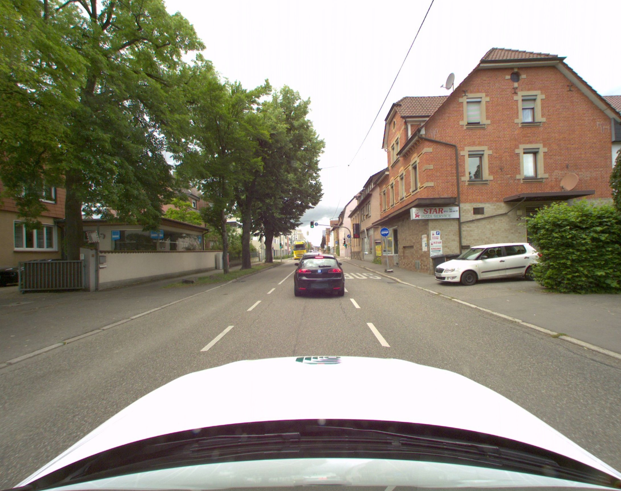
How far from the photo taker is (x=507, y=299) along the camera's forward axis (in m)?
7.58

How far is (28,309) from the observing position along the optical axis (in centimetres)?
857

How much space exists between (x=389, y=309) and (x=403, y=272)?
1077 centimetres

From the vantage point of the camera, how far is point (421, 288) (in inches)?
423

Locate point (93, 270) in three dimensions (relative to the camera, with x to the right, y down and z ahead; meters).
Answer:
(-9.50, 1.08, 12.21)

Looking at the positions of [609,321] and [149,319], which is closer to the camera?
[609,321]

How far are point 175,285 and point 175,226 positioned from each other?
11425mm

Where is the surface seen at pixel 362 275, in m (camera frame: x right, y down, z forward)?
(3.26, 1.87, 17.03)

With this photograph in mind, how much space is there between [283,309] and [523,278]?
32.5ft

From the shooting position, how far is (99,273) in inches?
494

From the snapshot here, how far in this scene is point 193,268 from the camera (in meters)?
22.2

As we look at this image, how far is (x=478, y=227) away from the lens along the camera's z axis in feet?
48.4

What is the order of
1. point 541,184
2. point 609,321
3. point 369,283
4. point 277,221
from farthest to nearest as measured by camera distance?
point 277,221, point 541,184, point 369,283, point 609,321

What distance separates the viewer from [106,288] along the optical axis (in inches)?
508

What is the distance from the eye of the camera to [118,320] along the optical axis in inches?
283

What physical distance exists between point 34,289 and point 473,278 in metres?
18.0

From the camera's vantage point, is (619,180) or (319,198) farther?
(319,198)

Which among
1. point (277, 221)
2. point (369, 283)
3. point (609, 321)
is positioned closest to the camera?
point (609, 321)

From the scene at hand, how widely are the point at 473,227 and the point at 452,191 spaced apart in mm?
2229

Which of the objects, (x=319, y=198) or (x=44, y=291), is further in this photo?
(x=319, y=198)

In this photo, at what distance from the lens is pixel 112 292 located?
1209cm

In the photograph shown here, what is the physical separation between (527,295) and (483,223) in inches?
319

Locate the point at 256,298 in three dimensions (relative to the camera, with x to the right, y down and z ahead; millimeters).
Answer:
(-1902, 1836, 9654)
